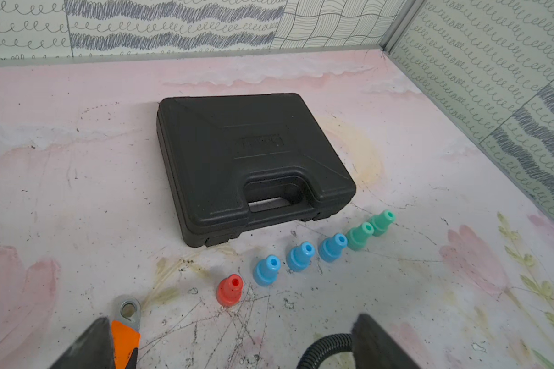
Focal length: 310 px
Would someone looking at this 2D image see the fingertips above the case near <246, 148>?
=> no
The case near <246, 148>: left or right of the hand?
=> right
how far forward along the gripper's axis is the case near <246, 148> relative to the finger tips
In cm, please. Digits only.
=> 29.6
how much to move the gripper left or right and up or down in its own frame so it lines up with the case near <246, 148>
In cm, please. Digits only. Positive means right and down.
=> [1.7, 7.9]
